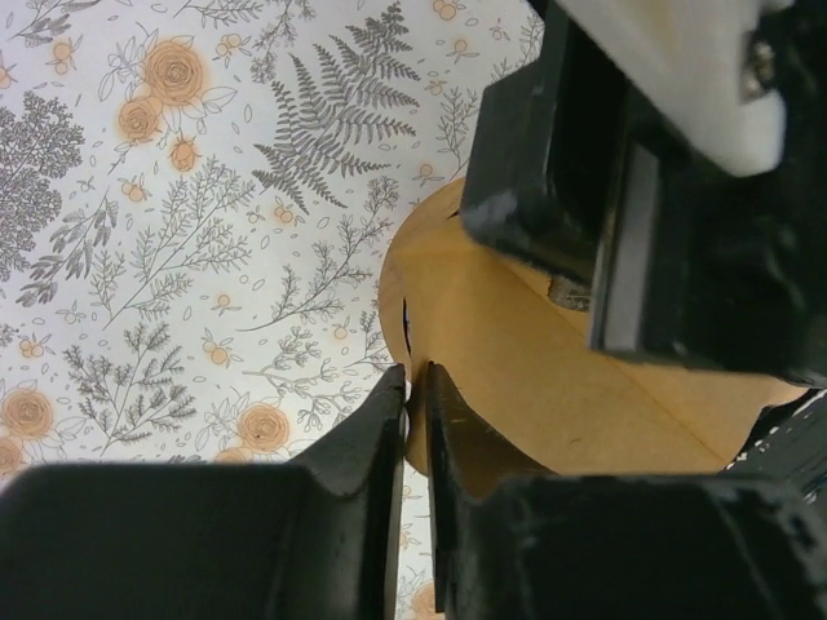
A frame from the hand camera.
How much more must the gripper move forward for its fingers to be level with the coffee filter at <543, 375>, in mm? Answer in JSON.
Answer:
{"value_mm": 17}
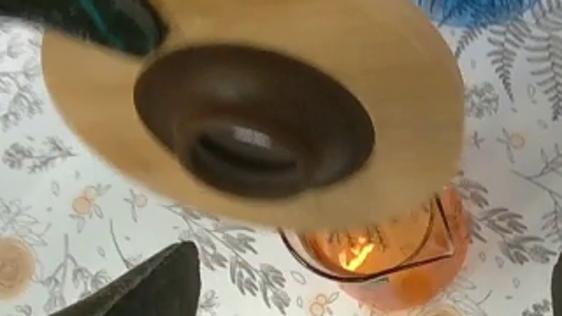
How much more must the gripper move forward for its fingers to be level with the wooden disc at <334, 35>, in mm? Answer in JSON.
Answer:
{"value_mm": 51}
